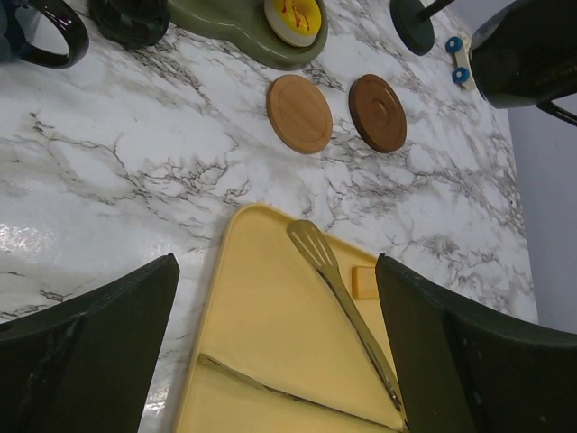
The approach depth from the fingertips to the mug at <22, 17> is about 14.0 cm.
In the photo, the mug at <22, 17> is found to the left of the gripper.
